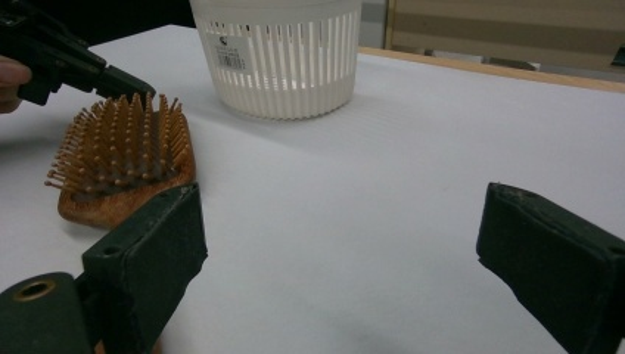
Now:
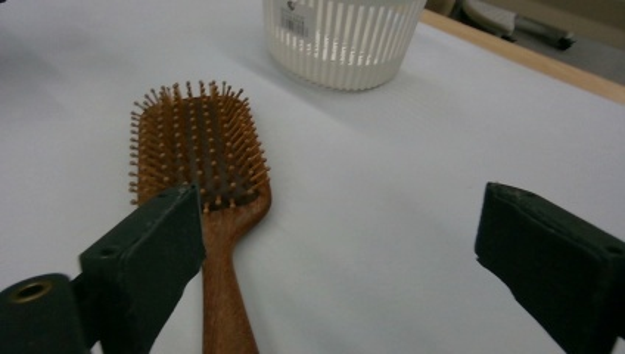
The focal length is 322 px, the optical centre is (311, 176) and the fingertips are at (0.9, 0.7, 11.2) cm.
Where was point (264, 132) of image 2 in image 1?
[212, 167]
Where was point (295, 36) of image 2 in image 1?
[234, 71]
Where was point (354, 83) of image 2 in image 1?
[305, 109]
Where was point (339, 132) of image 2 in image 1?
[292, 157]
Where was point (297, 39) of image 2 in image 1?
[236, 74]
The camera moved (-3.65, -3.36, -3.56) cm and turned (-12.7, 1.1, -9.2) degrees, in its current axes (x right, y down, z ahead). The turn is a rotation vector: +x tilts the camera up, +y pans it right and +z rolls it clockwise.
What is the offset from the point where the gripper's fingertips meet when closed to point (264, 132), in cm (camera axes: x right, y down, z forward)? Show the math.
In image 1: (212, 167)
Lens distortion: small
Without the rotation = (212, 167) rotated by (12.7, -1.1, 9.2) degrees = (210, 77)
Disparity in y = 77 − 132 = -55 px
Pixels from centre = 77 − 176 = -99 px
Depth = (focal length × move down − pixels from centre × move ahead) ÷ disparity = (322 × (-3.36) − (-99) × (-3.56)) ÷ (-55) = (-1081.92 − 352.44) ÷ (-55) = -1434.36 ÷ (-55) = 26.1 cm
Right of the camera = (x − centre x) × depth ÷ focal length = (264 − 311) × 26.1 ÷ 322 = -3.8 cm
Down from the camera = (y − centre y) × depth ÷ focal length = (132 − 176) × 26.1 ÷ 322 = -3.6 cm
From the fingertips = (right, down, depth) − fingertips = (-3.8, -3.6, 26.1) − (0.9, 0.7, 11.2) = (-4.7, -4.3, 14.9) cm
Would the fingertips close on that exact spot? no
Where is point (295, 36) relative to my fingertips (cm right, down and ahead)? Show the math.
In image 1: (234, 71)
Lens distortion: small
Without the rotation = (234, 71) rotated by (12.7, -1.1, 9.2) degrees = (245, -30)
Disparity in y = -30 − 36 = -66 px
Pixels from centre = -30 − 176 = -206 px
Depth = (focal length × move down − pixels from centre × move ahead) ÷ disparity = (322 × (-3.36) − (-206) × (-3.56)) ÷ (-66) = (-1081.92 − 733.36) ÷ (-66) = -1815.28 ÷ (-66) = 27.5 cm
Right of the camera = (x − centre x) × depth ÷ focal length = (295 − 311) × 27.5 ÷ 322 = -1.4 cm
Down from the camera = (y − centre y) × depth ÷ focal length = (36 − 176) × 27.5 ÷ 322 = -12.0 cm
From the fingertips = (right, down, depth) − fingertips = (-1.4, -12.0, 27.5) − (0.9, 0.7, 11.2) = (-2.3, -12.7, 16.3) cm
Would the fingertips close on that exact spot? no
